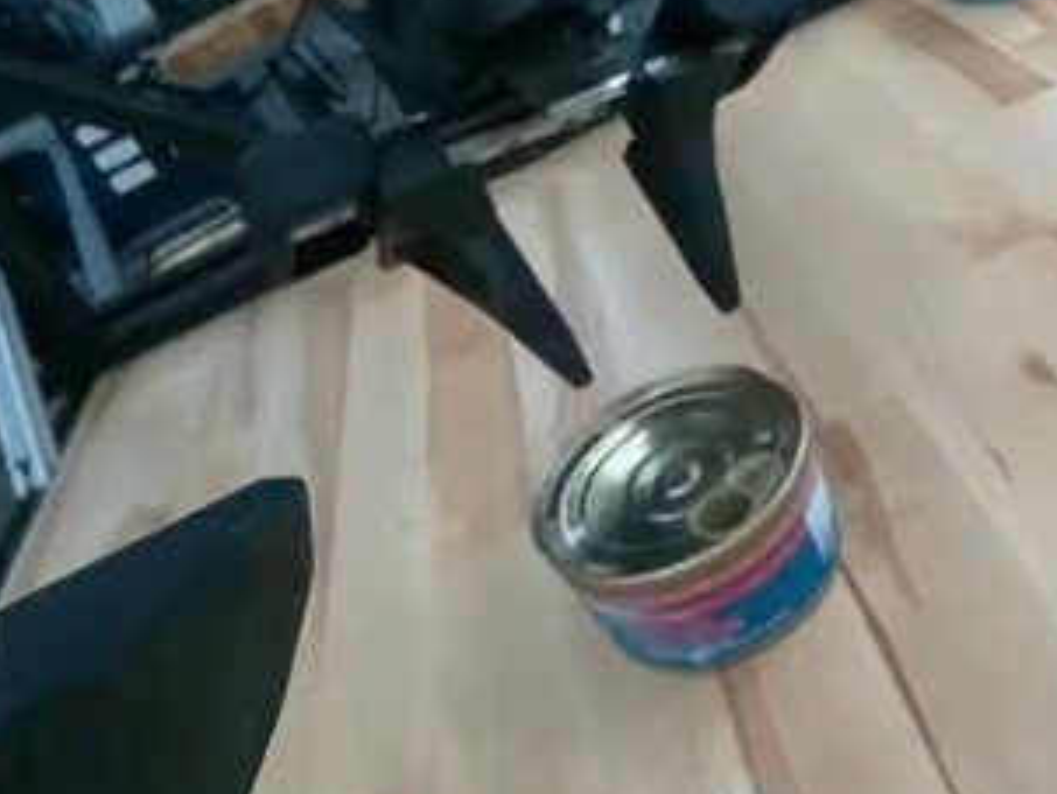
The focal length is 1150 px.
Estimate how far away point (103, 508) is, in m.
0.563
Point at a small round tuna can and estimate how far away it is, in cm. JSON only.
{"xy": [684, 512], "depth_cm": 31.4}
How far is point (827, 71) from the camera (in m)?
0.608
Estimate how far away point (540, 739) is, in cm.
32.7
